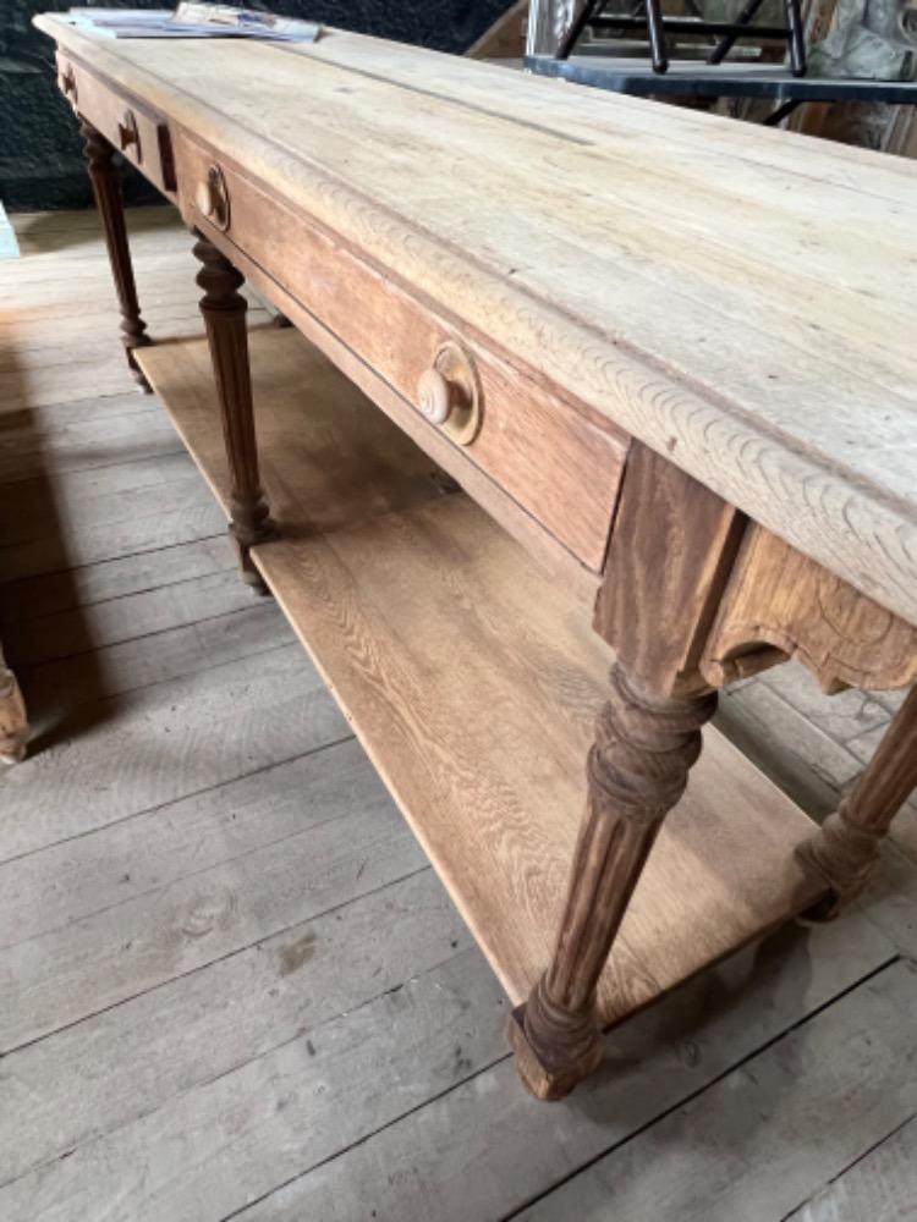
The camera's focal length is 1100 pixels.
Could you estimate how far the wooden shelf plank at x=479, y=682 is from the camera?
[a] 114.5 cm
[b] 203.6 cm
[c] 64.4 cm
[b]
